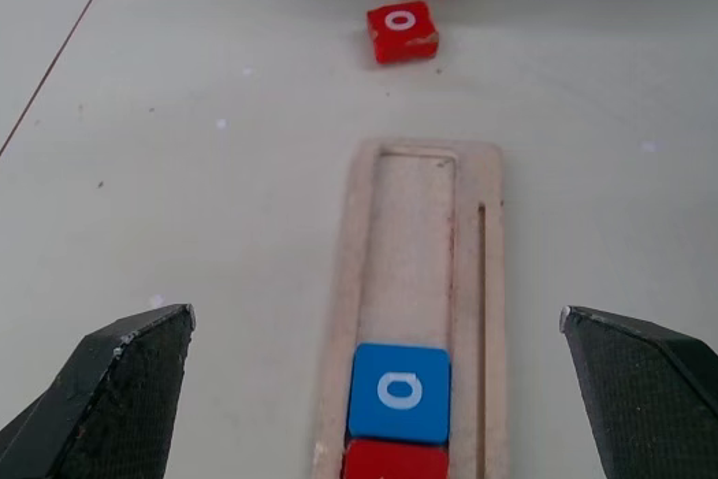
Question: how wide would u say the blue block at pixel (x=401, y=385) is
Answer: 0.031 m.

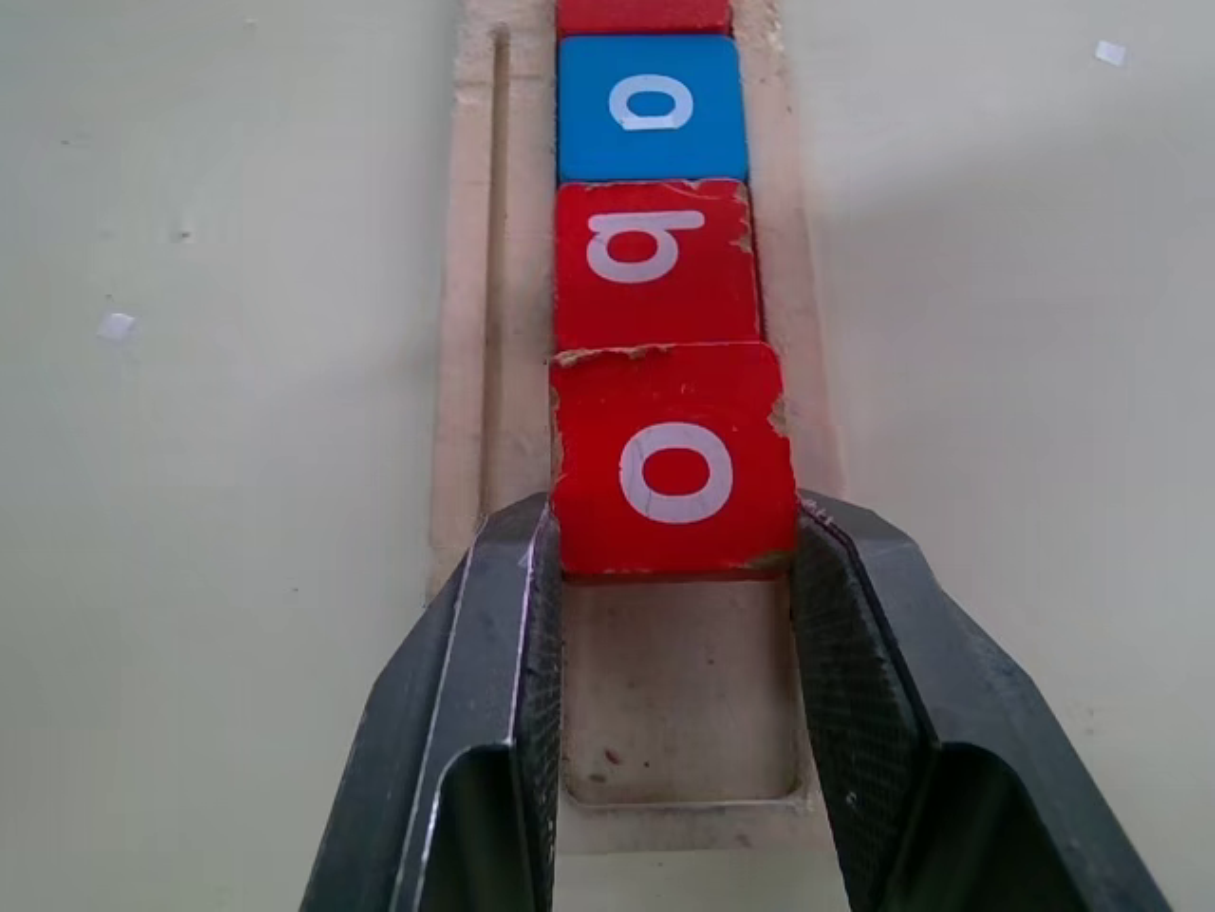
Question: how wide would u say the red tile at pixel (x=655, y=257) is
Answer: 0.030 m.

